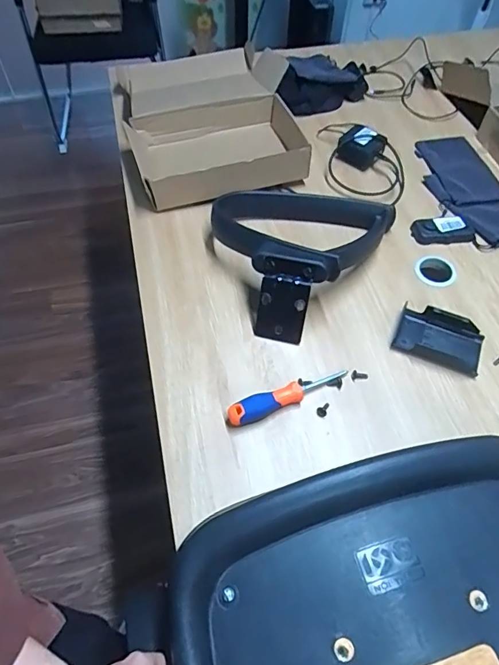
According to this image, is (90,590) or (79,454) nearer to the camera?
(90,590)

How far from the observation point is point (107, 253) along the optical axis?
188.7cm

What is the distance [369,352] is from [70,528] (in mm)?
1048

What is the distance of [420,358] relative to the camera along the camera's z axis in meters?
0.687

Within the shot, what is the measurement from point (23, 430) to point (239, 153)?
108.7 centimetres

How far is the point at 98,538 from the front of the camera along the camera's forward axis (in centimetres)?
125.6

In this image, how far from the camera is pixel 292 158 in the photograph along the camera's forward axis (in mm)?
850

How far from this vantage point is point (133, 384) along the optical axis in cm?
154.3

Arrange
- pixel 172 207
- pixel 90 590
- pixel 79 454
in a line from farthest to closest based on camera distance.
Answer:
1. pixel 79 454
2. pixel 90 590
3. pixel 172 207

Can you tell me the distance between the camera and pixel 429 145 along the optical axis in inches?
38.56

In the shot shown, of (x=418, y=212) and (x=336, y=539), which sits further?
(x=418, y=212)

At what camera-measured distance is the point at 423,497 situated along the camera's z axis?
48.1 centimetres

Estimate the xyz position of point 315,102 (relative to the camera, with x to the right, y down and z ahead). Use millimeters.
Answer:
(155, -544, 1068)

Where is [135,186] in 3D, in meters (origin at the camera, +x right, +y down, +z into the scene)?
(-0.217, -0.278, 0.861)

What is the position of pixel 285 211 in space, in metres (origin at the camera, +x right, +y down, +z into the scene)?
(0.067, -0.223, 0.832)

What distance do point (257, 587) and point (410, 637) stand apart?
14.7cm

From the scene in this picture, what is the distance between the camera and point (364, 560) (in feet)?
1.479

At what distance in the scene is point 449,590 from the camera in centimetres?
44.2

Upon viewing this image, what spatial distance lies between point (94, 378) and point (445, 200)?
1201 mm

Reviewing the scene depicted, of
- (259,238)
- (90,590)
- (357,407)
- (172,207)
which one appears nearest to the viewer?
(357,407)

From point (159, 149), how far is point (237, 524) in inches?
32.68

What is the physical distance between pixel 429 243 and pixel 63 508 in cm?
119.4

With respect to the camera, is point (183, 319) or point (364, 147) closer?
point (183, 319)
